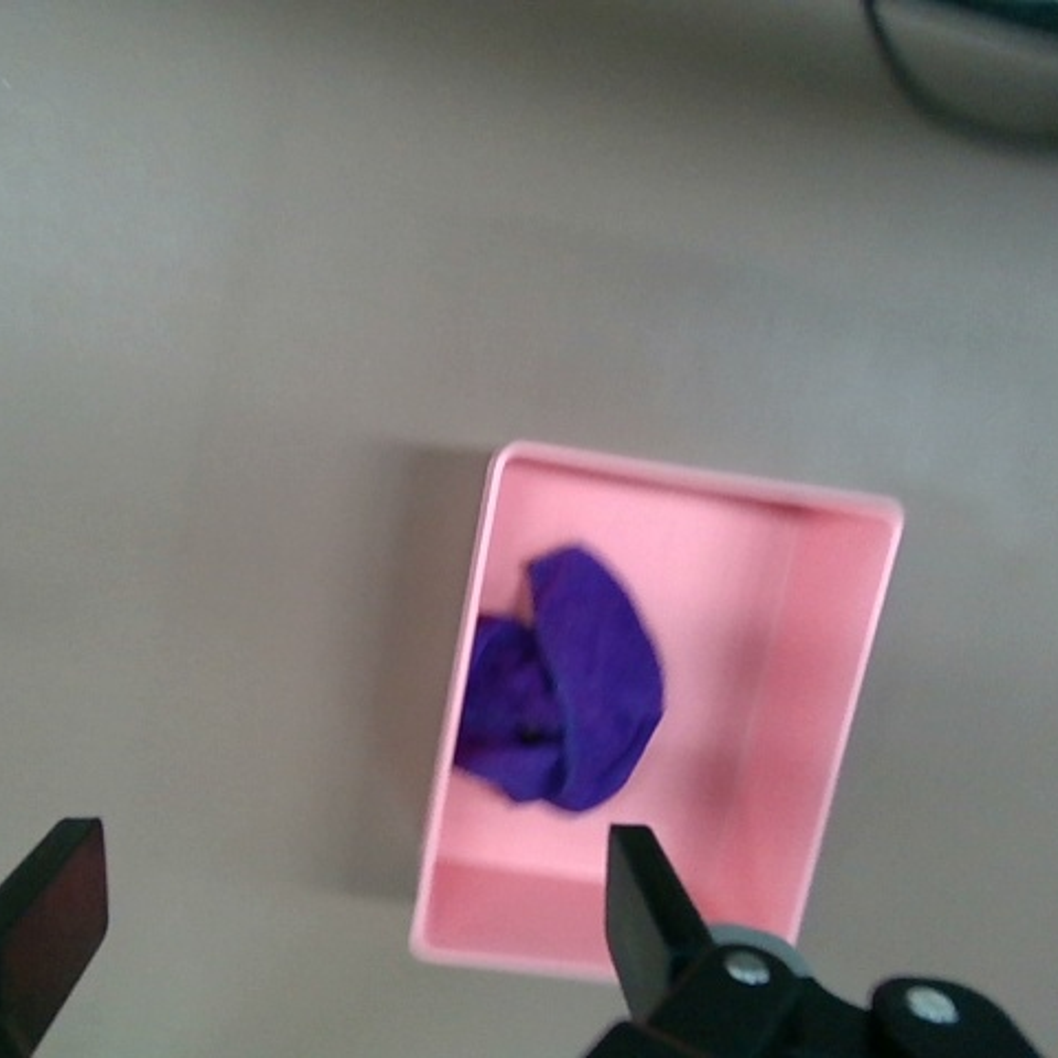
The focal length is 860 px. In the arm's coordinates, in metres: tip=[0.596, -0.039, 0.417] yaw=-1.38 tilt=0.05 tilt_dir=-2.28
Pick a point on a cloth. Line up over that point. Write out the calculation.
Cloth: pixel (574, 675)
Going straight down, the gripper lands at: (381, 525)
Error right in the picture ≈ 0.122 m
Error up in the picture ≈ -0.094 m
Picture right, in the arm's axes = (cos(yaw), sin(yaw)) = (cos(-1.38), sin(-1.38)) = (0.190, -0.982)
Picture up, in the arm's axes = (-sin(yaw), cos(yaw)) = (0.982, 0.190)
Move = error right × picture right + error up × picture up = 0.122 × (0.190, -0.982) + (-0.094) × (0.982, 0.190) = (-0.069, -0.138) m
New position = tip + move = (0.596, -0.039) + (-0.069, -0.138) = (0.527, -0.177) m
Distance to move = √((-0.069)² + (-0.138)²) = 0.154 m
Already lined up (within 0.02 m)? 0.154 ≥ 0.02, so no
